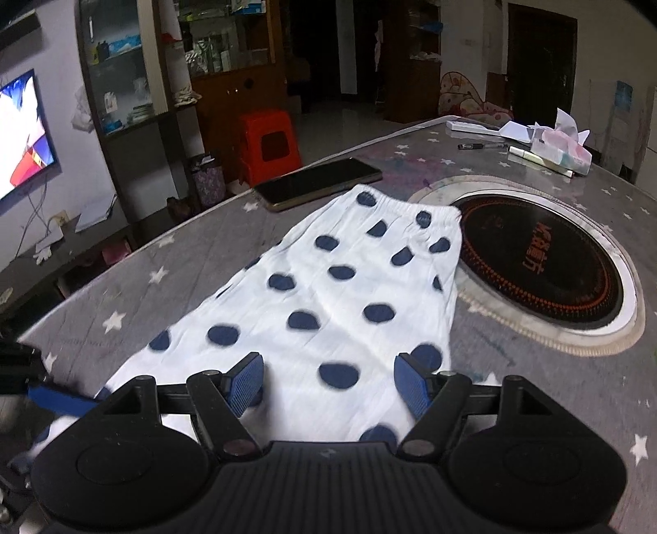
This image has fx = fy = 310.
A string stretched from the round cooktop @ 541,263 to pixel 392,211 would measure 16.6 cm.
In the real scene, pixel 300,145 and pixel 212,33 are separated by 138.5 cm, point to point.
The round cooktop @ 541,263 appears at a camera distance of 25.6 cm.
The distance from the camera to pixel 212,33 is 142.7 cm.
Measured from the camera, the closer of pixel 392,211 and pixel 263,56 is pixel 392,211.
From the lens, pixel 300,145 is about 264.3 cm away.
